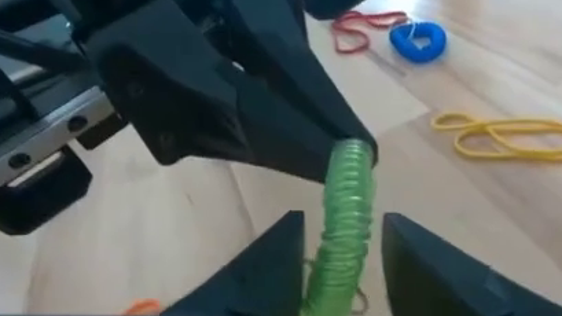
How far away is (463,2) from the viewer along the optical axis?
392 mm

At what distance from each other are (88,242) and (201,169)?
85 millimetres

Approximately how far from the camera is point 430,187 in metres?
0.233

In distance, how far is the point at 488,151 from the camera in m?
0.238

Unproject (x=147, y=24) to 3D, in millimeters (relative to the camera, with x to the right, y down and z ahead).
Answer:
(-38, -39, 130)

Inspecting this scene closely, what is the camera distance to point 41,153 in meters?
0.146

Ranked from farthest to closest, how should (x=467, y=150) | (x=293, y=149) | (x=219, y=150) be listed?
(x=467, y=150)
(x=219, y=150)
(x=293, y=149)

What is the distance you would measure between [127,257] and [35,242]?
87 millimetres

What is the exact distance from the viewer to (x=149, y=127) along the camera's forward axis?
0.487ft

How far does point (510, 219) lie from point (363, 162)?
132 mm

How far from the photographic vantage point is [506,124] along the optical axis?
24.9cm

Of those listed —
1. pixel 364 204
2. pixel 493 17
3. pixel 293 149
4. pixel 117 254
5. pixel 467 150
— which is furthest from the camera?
pixel 493 17

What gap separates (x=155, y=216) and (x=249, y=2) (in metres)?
0.190

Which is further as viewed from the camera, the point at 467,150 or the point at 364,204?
the point at 467,150

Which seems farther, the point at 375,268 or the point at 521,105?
the point at 521,105

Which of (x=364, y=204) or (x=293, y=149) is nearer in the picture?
(x=364, y=204)

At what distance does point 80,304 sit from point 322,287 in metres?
0.206

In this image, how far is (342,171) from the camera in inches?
4.07

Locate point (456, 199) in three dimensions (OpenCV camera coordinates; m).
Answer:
(0.090, 0.021, 0.220)

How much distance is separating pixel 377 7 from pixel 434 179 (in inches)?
10.48

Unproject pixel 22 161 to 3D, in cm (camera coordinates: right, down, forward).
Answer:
(-8.0, 0.1, 14.3)

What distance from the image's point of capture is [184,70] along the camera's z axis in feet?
0.422

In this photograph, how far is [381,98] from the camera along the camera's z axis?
31.4 cm
